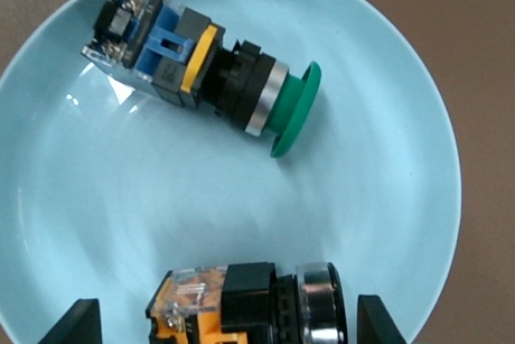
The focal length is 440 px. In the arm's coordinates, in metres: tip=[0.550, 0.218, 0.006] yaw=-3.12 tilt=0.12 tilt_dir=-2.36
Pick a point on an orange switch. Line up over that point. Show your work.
Orange switch: pixel (237, 324)
Going straight down, the gripper lands at: (231, 305)
Offset right in the picture ≈ 0.002 m
Offset up in the picture ≈ 0.001 m
Picture right, in the arm's axes = (cos(yaw), sin(yaw)) = (cos(-3.12), sin(-3.12)) = (-1.000, -0.022)
Picture up, in the arm's axes = (-sin(yaw), cos(yaw)) = (0.022, -1.000)
Move = offset right × picture right + offset up × picture up = 0.002 × (-1.000, -0.022) + 0.001 × (0.022, -1.000) = (-0.002, -0.001) m
New position = tip + move = (0.550, 0.218) + (-0.002, -0.001) = (0.548, 0.217) m
Distance to move = √((-0.002)² + (-0.001)²) = 0.002 m
Already lined up (within 0.02 m)? 0.002 < 0.02, so yes
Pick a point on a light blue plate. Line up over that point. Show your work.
Light blue plate: pixel (64, 204)
Going straight down, the gripper lands at: (231, 305)
Offset right in the picture ≈ -0.066 m
Offset up in the picture ≈ 0.038 m
Picture right, in the arm's axes = (cos(yaw), sin(yaw)) = (cos(-3.12), sin(-3.12)) = (-1.000, -0.022)
Picture up, in the arm's axes = (-sin(yaw), cos(yaw)) = (0.022, -1.000)
Move = offset right × picture right + offset up × picture up = -0.066 × (-1.000, -0.022) + 0.038 × (0.022, -1.000) = (0.067, -0.037) m
New position = tip + move = (0.550, 0.218) + (0.067, -0.037) = (0.617, 0.181) m
Distance to move = √(0.067² + (-0.037)²) = 0.077 m
Already lined up (within 0.02 m)? 0.077 ≥ 0.02, so no
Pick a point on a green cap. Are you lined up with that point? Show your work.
Green cap: pixel (292, 108)
Going straight down, the gripper lands at: (231, 305)
Offset right in the picture ≈ 0.023 m
Offset up in the picture ≈ 0.075 m
Picture right, in the arm's axes = (cos(yaw), sin(yaw)) = (cos(-3.12), sin(-3.12)) = (-1.000, -0.022)
Picture up, in the arm's axes = (-sin(yaw), cos(yaw)) = (0.022, -1.000)
Move = offset right × picture right + offset up × picture up = 0.023 × (-1.000, -0.022) + 0.075 × (0.022, -1.000) = (-0.021, -0.076) m
New position = tip + move = (0.550, 0.218) + (-0.021, -0.076) = (0.529, 0.142) m
Distance to move = √((-0.021)² + (-0.076)²) = 0.079 m
Lined up (within 0.02 m)? 0.079 ≥ 0.02, so no
